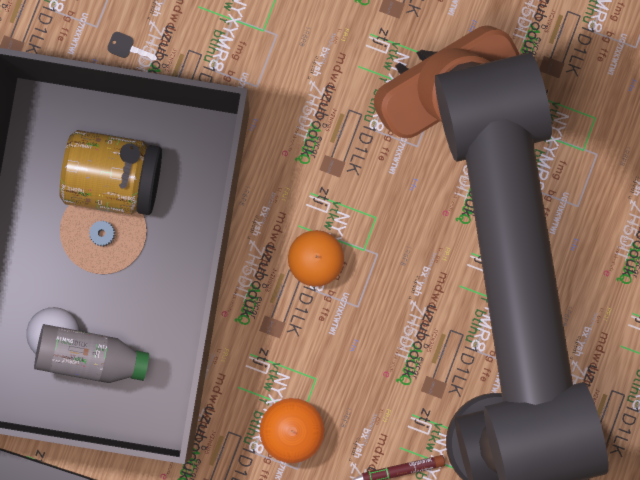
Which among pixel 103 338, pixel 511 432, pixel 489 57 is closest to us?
pixel 511 432

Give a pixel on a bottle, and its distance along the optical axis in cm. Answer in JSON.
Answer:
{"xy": [88, 355], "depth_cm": 210.1}

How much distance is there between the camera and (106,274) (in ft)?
7.224

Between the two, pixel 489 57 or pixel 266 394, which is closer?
pixel 489 57

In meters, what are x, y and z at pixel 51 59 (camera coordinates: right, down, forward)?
(-0.269, -0.181, 2.049)

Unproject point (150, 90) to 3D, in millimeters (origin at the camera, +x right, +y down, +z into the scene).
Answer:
(-178, -157, 2139)

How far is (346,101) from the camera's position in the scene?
87.54 inches

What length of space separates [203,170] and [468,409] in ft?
1.261

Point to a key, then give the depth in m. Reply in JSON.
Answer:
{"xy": [128, 161], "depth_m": 2.124}

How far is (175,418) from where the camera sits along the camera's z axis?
7.194 ft

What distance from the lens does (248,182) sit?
7.268ft

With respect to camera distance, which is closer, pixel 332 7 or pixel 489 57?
pixel 489 57

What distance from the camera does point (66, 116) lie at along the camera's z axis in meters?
2.213

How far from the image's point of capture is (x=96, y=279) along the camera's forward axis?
220.1cm

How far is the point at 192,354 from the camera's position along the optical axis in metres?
2.198

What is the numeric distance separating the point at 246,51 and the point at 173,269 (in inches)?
9.87

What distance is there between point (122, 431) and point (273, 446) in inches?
6.72

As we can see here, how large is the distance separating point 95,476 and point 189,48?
0.474m

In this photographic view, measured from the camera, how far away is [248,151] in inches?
87.30
